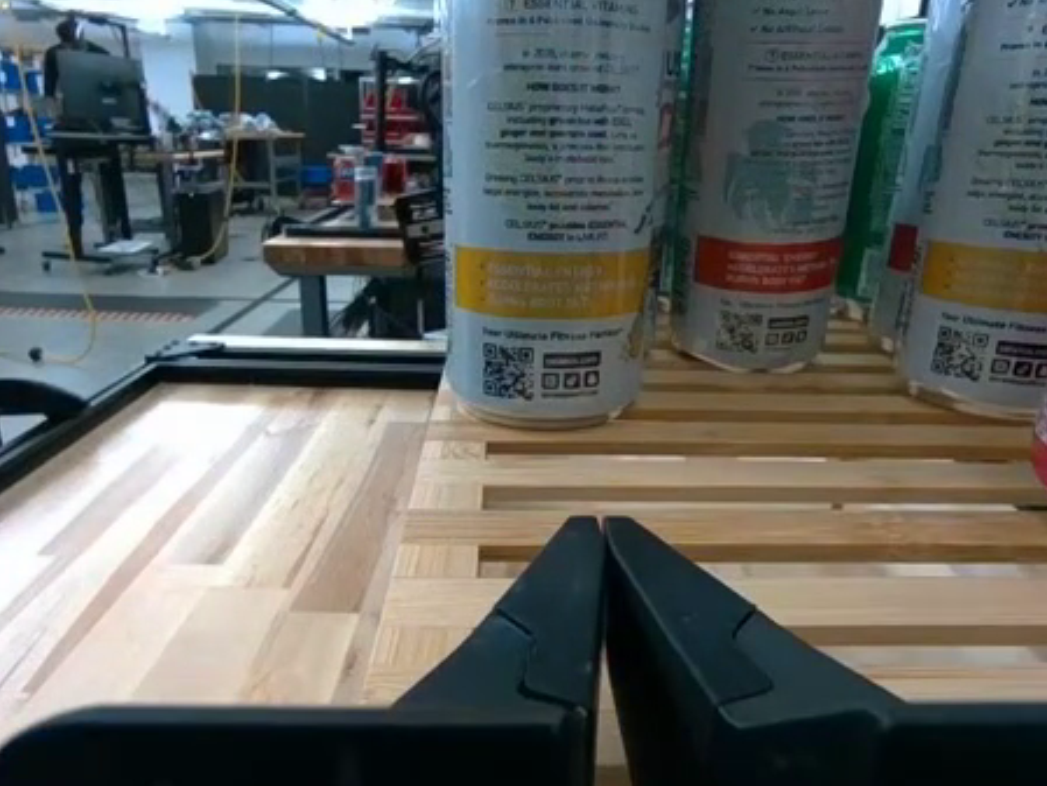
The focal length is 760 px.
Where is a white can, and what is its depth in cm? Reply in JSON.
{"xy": [556, 87], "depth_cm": 17.7}
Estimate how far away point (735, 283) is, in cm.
25.6
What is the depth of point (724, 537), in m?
0.158
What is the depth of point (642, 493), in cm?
17.8
